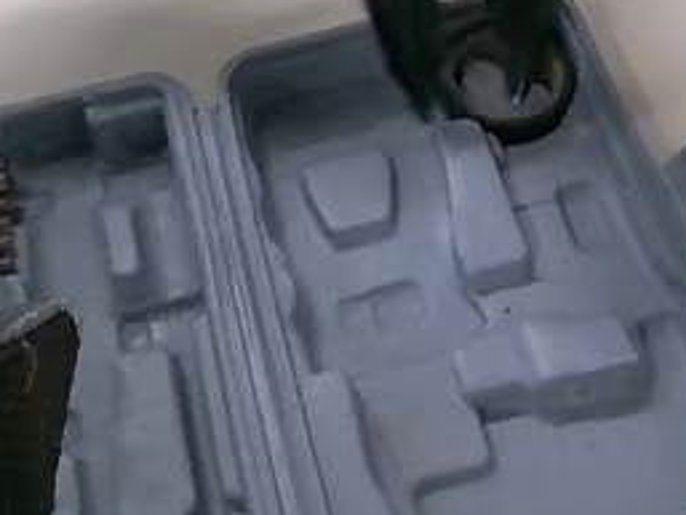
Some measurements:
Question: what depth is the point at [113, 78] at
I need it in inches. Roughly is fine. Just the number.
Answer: 14

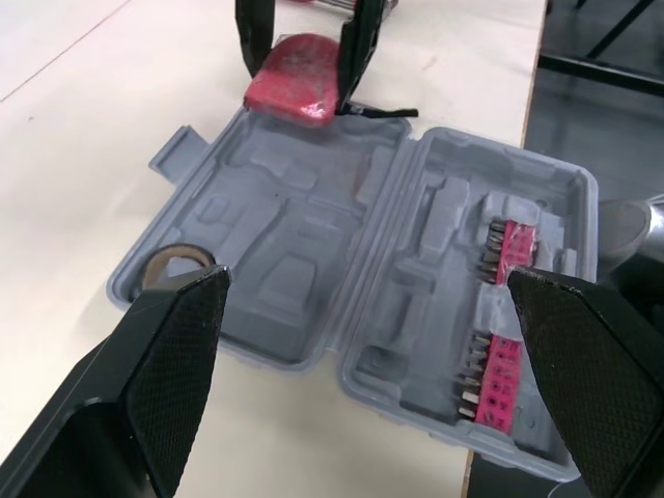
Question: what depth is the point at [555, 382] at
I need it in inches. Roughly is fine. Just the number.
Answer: 3

